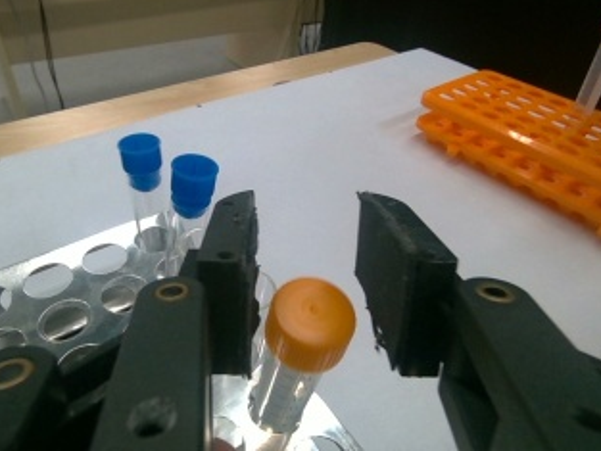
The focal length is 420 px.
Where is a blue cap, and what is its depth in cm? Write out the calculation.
Pixel: (139, 146)
Edges: (137, 135), (146, 190)
Span in pixels = sqrt((146 - 137)^2 + (190 - 135)^2) = 56 px
True span ≈ 2.2 cm
Depth = focal length * true span / span in pixels = 420 * 2.2 / 56 = 16.5 cm
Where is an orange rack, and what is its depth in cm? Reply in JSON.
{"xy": [588, 162], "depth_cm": 32.8}
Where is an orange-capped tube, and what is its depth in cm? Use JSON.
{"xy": [312, 313], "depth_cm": 8.4}
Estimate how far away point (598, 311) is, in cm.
27.3
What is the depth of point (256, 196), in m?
0.34
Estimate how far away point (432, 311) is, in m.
0.08
